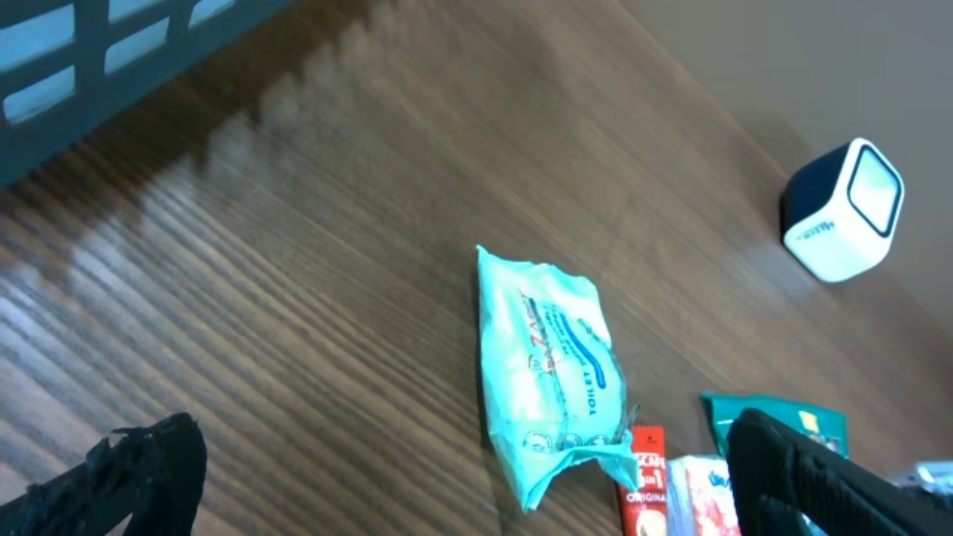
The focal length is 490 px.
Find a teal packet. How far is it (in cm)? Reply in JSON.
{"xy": [554, 381], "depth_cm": 20.8}
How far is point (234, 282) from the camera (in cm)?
19.1
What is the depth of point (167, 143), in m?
0.20
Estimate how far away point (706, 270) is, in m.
0.39
